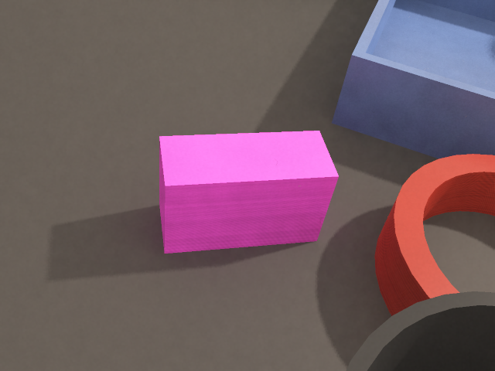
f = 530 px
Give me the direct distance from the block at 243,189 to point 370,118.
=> ~10.0 cm
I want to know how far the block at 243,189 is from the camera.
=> ~18.0 cm
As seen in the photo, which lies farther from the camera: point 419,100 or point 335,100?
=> Point 335,100
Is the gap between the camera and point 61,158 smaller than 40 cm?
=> Yep
